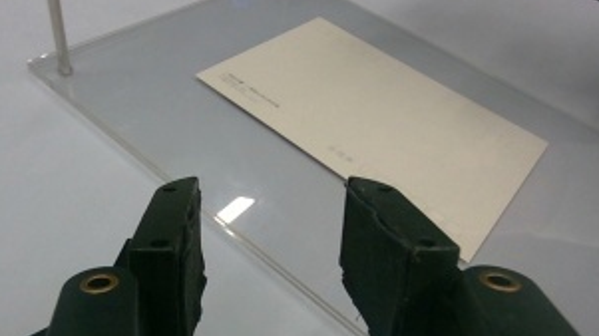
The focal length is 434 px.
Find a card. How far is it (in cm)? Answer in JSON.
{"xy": [379, 122], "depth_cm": 26.2}
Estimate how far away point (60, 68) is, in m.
0.245
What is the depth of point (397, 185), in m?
0.229
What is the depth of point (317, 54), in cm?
30.2
